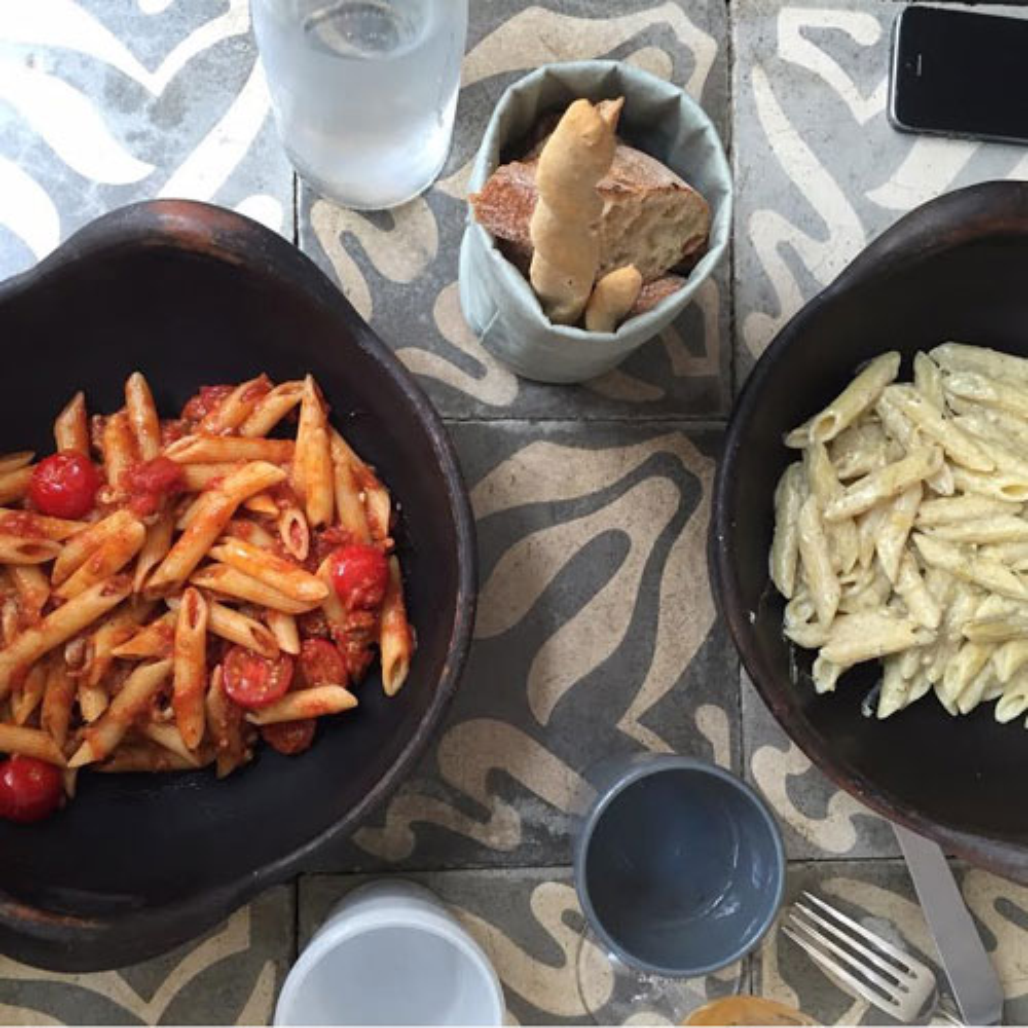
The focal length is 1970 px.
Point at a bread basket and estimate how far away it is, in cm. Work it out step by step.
Location: (650, 134)
Edges: (519, 373), (650, 77)
Apparent span = sqrt((650 - 519)^2 + (373 - 77)^2) = 324 px
Physical span: about 12.8 cm
Depth = focal length * physical span / apparent span = 1970 * 12.8 / 324 = 77.8 cm
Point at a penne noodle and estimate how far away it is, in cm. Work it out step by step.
Location: (190, 667)
Edges: (190, 749), (192, 589)
Apparent span = sqrt((192 - 190)^2 + (749 - 589)^2) = 160 px
Physical span: about 6.2 cm
Depth = focal length * physical span / apparent span = 1970 * 6.2 / 160 = 76.3 cm
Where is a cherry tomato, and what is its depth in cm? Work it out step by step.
Location: (255, 677)
Edges: (225, 673), (290, 681)
Apparent span = sqrt((290 - 225)^2 + (681 - 673)^2) = 65 px
Physical span: about 2.6 cm
Depth = focal length * physical span / apparent span = 1970 * 2.6 / 65 = 78.8 cm
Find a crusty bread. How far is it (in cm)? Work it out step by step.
Location: (626, 221)
Edges: (469, 200), (708, 223)
Apparent span = sqrt((708 - 469)^2 + (223 - 200)^2) = 240 px
Physical span: about 9.2 cm
Depth = focal length * physical span / apparent span = 1970 * 9.2 / 240 = 75.5 cm
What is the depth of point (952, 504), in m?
0.810
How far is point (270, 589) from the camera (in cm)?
76.9
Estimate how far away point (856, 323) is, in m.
0.811
